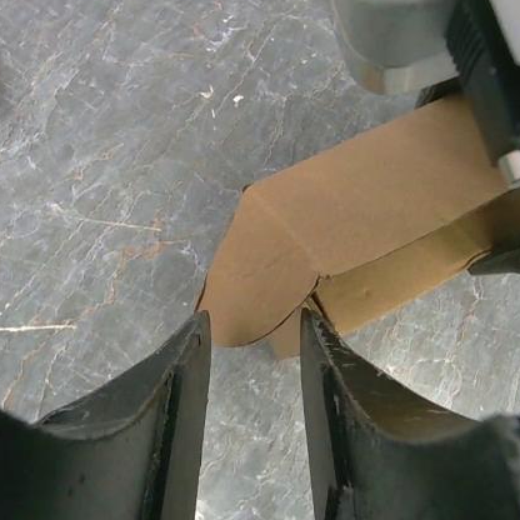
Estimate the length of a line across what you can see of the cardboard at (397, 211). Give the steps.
Actual span ≈ 6.1 cm
Edges: (362, 135), (432, 287)
Span in pixels = √((432 − 362)² + (287 − 135)²) = 167 px
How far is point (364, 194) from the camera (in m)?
0.144
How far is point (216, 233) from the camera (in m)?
0.356
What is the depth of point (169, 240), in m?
0.353
